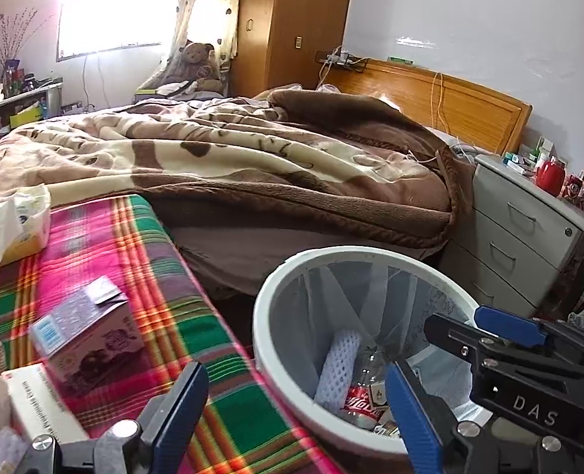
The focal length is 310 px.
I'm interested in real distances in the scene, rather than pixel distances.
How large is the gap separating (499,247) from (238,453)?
0.923 meters

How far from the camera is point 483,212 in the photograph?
820mm

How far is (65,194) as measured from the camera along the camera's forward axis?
0.486m

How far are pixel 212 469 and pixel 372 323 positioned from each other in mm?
294

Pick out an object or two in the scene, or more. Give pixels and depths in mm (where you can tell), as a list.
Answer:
- white bin (272, 371): 202 mm
- tissue pack (4, 232)
- white box (42, 407): 121 mm
- brown blanket (250, 159): 681 mm
- purple carton (90, 336): 157 mm

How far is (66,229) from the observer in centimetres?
32.5

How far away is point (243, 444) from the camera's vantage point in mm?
157

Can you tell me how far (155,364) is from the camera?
0.196 metres

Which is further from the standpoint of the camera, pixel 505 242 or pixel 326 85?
pixel 326 85

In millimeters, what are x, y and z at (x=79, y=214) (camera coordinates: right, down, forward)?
(-288, -41, 355)

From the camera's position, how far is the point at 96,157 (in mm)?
697

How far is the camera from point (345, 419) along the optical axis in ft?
0.973

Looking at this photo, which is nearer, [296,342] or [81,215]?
[296,342]

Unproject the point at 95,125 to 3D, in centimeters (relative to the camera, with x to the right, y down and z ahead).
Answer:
(-75.9, -46.9, 99.3)

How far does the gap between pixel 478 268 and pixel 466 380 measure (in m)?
0.735

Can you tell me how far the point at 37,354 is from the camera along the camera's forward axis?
0.175 m

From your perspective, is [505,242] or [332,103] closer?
[505,242]
